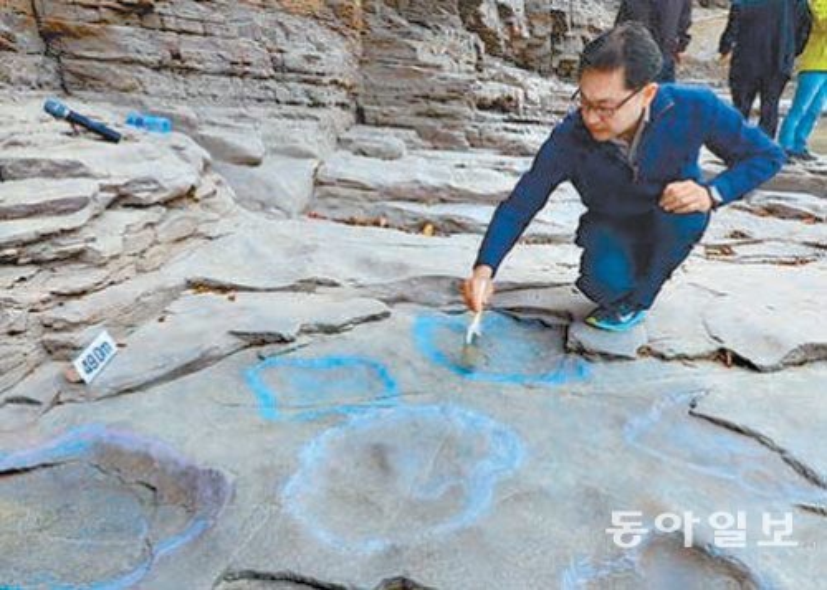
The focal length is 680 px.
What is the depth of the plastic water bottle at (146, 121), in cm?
457.0
